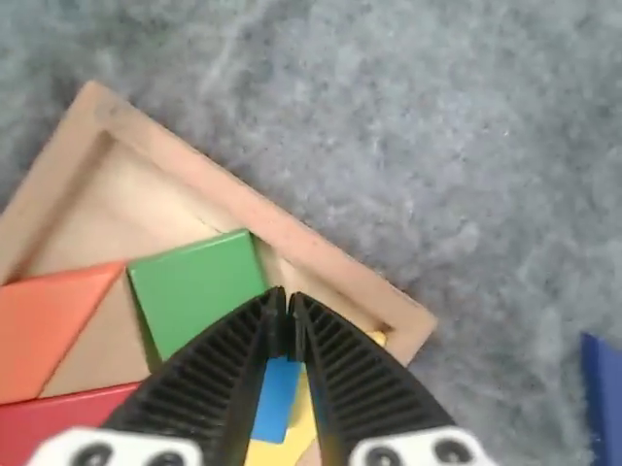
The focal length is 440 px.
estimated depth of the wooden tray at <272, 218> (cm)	13
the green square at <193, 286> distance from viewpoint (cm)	13
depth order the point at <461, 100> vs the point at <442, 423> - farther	point at <461, 100>
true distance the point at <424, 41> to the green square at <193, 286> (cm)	10
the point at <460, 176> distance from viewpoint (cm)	14
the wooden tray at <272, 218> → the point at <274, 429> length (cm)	6
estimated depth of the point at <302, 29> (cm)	13
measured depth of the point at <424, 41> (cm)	13
